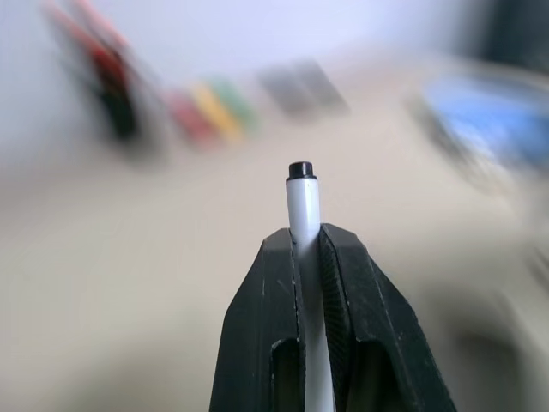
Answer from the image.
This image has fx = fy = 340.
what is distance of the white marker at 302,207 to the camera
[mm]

94 mm.

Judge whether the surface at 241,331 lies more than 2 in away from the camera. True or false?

True.

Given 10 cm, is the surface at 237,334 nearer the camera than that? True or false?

True.

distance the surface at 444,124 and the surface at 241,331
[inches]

22 in.

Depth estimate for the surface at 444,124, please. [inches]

21 in.

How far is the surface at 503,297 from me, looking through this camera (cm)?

27 cm.

